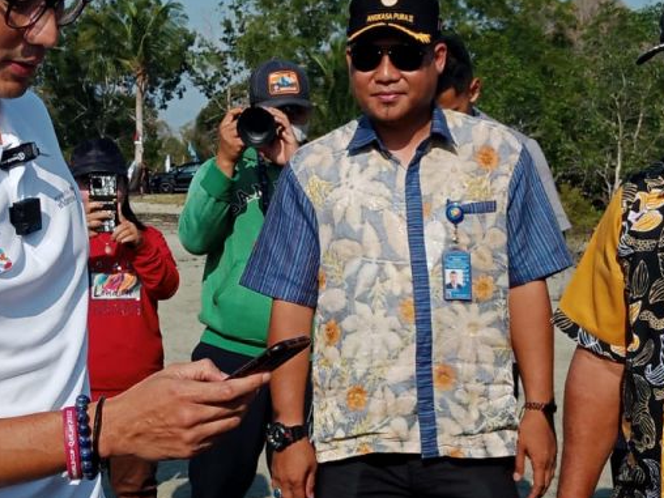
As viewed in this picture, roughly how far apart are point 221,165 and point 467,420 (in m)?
1.62

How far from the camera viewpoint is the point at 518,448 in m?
3.29

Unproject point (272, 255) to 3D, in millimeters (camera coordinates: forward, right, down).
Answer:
(3425, -199, 19)

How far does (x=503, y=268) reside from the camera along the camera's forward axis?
3.32 m

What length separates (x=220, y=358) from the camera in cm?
442

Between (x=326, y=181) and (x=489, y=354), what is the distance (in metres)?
0.76

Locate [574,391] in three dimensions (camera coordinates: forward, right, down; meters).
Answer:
(2.81, 0.64, 0.37)

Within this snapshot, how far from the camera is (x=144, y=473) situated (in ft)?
15.5

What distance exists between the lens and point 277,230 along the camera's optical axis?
344cm

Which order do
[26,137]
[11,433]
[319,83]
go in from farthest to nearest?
1. [319,83]
2. [26,137]
3. [11,433]

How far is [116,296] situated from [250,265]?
1462mm

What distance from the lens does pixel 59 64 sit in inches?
1676

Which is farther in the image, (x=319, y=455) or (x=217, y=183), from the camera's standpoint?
(x=217, y=183)

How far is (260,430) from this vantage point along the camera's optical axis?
4477mm

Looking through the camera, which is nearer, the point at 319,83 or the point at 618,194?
the point at 618,194

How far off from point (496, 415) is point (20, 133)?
1.76 metres

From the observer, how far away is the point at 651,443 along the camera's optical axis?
2625 millimetres

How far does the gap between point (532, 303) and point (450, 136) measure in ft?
1.96

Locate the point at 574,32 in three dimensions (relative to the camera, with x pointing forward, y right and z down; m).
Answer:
(48.28, 11.42, -10.26)

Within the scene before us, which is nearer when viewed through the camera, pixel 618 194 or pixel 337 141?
pixel 618 194

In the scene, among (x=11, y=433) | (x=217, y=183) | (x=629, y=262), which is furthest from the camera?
(x=217, y=183)

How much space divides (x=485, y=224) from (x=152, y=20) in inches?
1647

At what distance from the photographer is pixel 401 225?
328 centimetres
